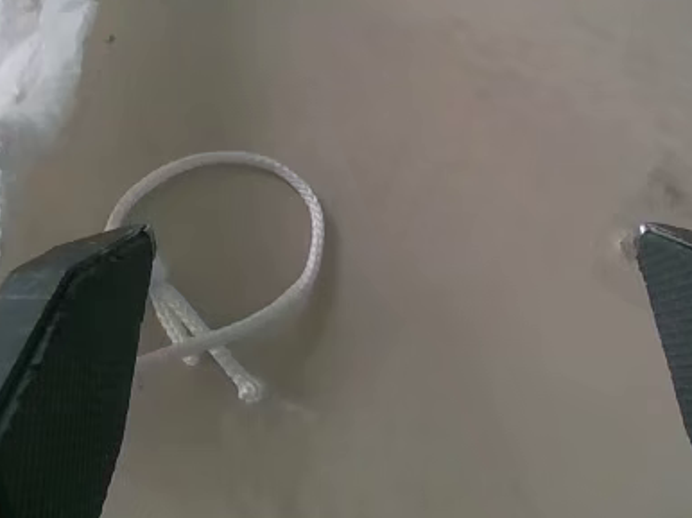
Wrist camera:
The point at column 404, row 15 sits 19.1 cm from the camera.
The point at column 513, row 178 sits 16.9 cm from the camera.
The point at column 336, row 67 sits 17.3 cm from the camera.
